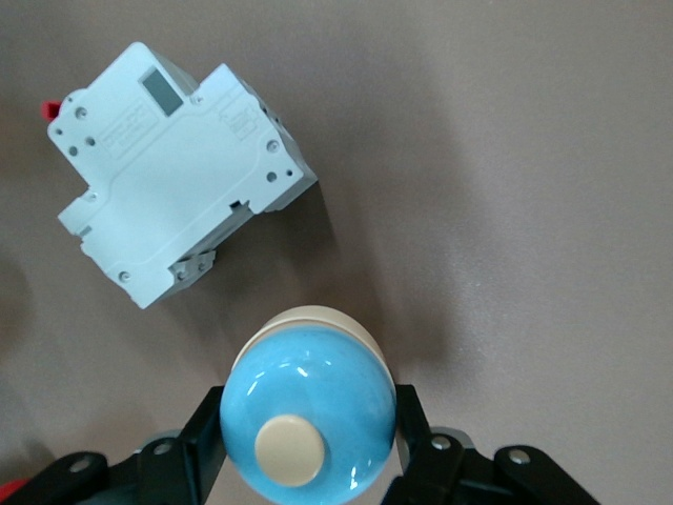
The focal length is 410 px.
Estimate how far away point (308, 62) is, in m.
0.15
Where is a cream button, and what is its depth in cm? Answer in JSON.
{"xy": [289, 451], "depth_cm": 11.2}
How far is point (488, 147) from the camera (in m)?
0.15
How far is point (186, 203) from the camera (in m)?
0.13
